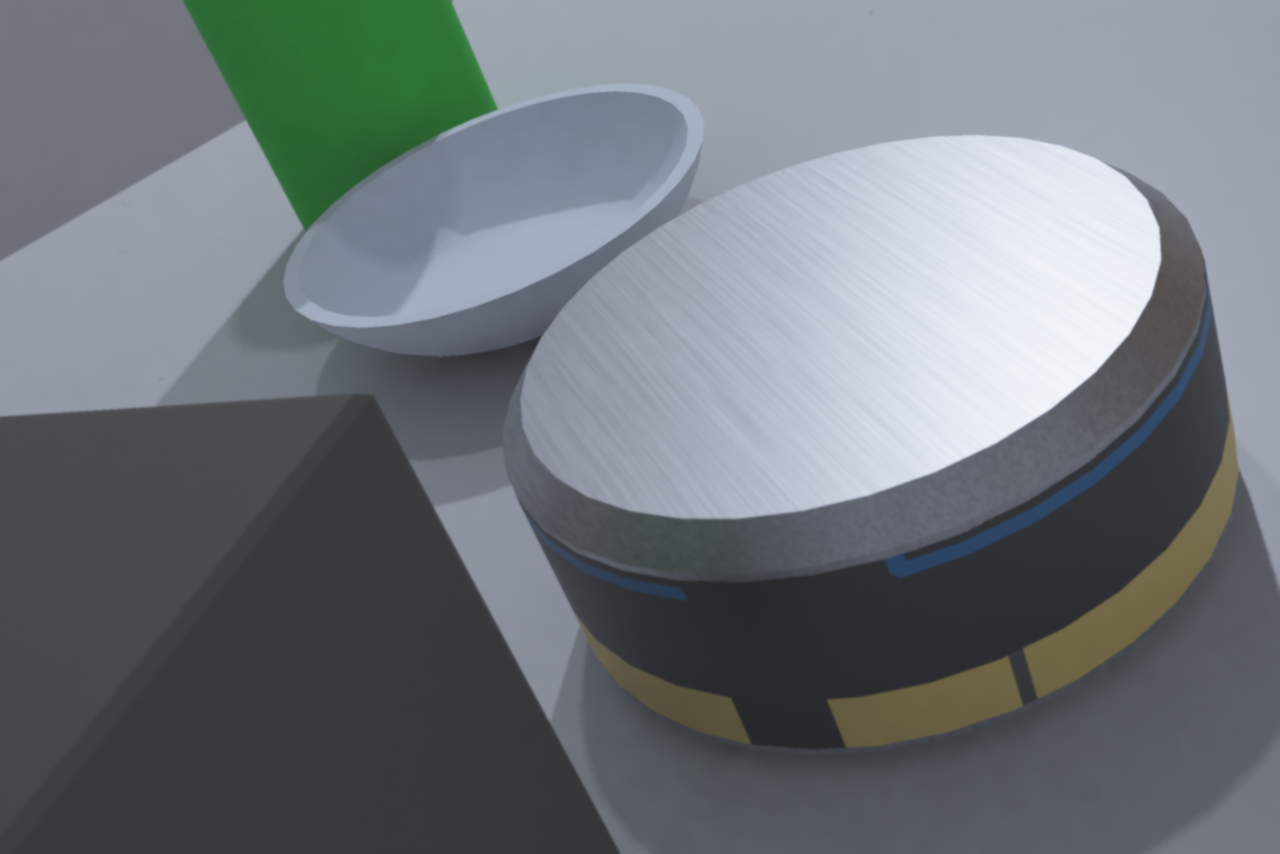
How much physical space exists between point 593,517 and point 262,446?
6.3cm

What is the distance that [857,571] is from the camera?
0.154 meters

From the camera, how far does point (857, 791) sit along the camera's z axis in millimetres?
171

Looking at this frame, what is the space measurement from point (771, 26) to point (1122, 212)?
195 mm

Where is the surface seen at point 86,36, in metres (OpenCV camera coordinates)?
(-0.973, -0.686, 2.758)

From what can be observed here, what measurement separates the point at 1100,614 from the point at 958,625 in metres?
0.017

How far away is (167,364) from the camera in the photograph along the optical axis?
12.79 inches

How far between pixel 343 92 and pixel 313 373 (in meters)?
0.060

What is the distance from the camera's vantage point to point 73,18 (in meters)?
2.738

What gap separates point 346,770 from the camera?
0.108 meters

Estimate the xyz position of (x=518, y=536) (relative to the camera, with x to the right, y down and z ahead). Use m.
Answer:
(-0.018, 0.016, 0.231)

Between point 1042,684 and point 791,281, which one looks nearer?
point 1042,684

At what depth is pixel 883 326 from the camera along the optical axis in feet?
0.580

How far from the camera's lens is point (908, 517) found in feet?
0.501

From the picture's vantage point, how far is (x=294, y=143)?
324 millimetres

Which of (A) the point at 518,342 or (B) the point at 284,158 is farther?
(B) the point at 284,158

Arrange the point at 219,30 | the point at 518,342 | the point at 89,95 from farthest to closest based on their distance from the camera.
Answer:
the point at 89,95
the point at 219,30
the point at 518,342
